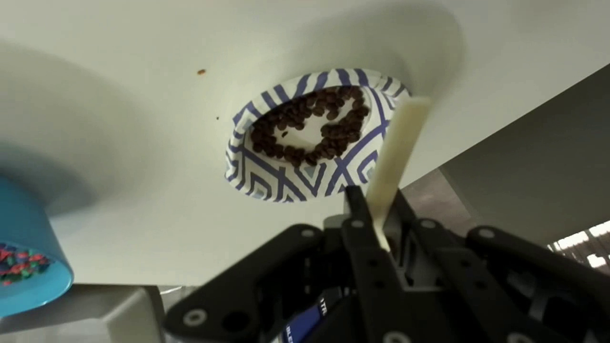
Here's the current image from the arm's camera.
which is deeper the pale spoon at <397, 152> or pixel <361, 181> Answer: pixel <361, 181>
what is distance of pixel <500, 17> to the camera
Answer in millimeters. Leave out the unit. Answer: 232
Please tell me the depth of pixel <212, 23> as seen from the camera. Answer in millimeters. Leave out the unit. Answer: 191
700 millimetres: is pixel <306, 162> farther than that from the camera? Return a boolean. Answer: false
